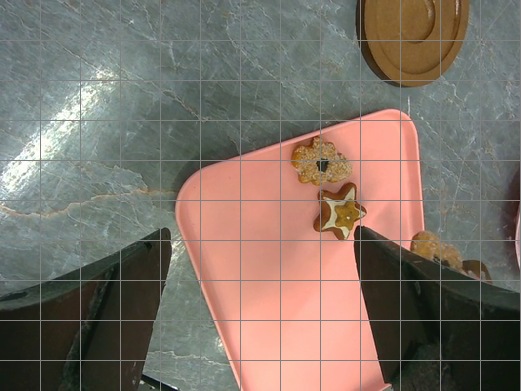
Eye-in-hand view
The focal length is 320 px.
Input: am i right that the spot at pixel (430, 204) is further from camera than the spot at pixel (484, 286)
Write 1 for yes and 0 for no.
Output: 1
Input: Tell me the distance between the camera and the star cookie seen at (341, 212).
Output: ~273 mm
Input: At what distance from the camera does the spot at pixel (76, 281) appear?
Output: ~88 mm
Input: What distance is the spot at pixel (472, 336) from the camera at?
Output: ~63 mm
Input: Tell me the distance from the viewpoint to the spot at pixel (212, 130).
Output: ~232 mm
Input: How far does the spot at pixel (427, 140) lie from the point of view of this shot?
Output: ~309 mm
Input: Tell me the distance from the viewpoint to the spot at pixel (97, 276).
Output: ~92 mm
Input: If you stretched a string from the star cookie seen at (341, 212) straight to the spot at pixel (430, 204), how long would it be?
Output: ~125 mm
